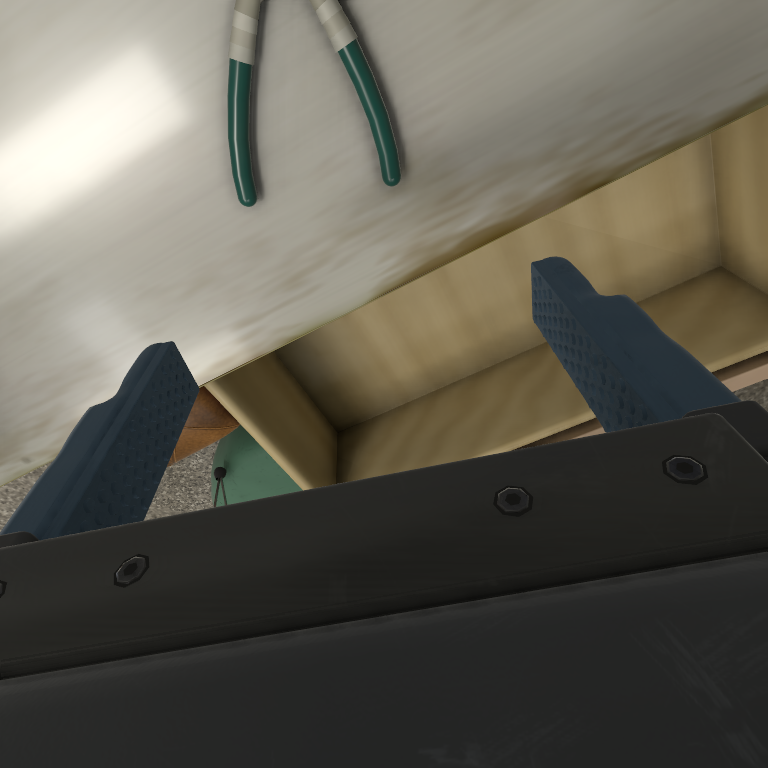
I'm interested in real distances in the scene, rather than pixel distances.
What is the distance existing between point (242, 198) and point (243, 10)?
7.7cm

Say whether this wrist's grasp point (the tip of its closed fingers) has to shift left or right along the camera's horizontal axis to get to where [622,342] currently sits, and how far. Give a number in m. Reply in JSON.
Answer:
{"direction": "right", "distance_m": 0.059}

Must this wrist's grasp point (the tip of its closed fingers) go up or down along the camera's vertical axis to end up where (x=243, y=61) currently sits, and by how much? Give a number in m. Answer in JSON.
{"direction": "up", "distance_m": 0.124}

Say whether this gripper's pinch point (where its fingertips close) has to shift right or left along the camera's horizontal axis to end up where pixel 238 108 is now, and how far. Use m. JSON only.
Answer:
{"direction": "left", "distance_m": 0.058}

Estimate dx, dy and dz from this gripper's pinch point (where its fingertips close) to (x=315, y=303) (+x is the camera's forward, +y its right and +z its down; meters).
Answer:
(0.140, -0.032, -0.032)

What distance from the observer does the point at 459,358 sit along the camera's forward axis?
520mm

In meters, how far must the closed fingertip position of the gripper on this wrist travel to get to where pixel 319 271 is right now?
0.140

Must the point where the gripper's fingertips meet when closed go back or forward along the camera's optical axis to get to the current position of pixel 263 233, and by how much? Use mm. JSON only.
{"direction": "forward", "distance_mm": 114}

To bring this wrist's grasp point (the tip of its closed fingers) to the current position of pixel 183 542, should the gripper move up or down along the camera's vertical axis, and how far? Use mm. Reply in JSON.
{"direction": "down", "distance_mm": 39}

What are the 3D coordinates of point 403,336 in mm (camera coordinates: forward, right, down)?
(499, 20, -49)

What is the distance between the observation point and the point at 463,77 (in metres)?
0.227

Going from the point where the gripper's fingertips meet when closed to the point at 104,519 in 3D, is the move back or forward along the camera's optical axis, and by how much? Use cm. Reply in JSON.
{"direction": "back", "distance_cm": 4.9}

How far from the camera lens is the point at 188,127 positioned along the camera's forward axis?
0.763ft

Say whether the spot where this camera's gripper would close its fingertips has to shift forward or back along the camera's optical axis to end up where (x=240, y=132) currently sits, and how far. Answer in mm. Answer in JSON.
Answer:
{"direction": "forward", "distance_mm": 75}

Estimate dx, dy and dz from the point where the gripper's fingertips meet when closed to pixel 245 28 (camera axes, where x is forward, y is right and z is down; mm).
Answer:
(52, -49, -133)

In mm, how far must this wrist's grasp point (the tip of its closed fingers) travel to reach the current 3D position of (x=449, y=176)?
144

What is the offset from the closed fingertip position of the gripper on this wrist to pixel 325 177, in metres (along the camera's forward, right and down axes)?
(0.098, -0.021, -0.090)

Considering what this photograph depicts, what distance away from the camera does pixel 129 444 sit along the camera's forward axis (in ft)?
0.383
